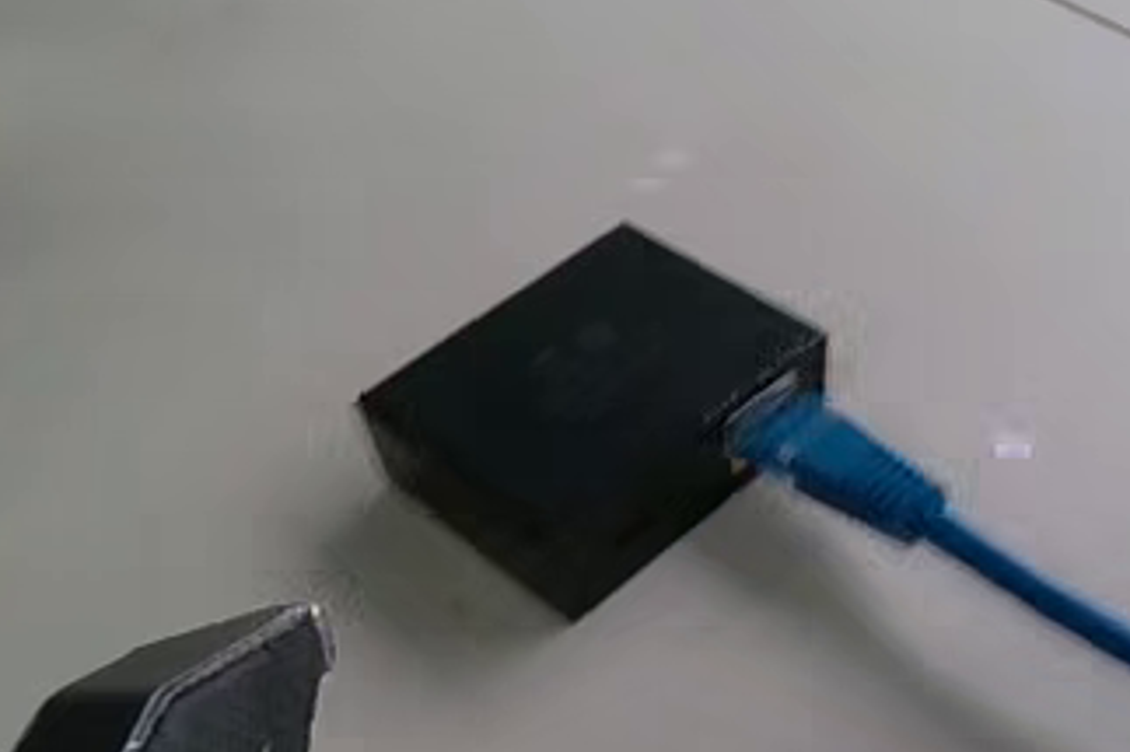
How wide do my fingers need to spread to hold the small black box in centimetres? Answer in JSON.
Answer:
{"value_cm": 5.7}
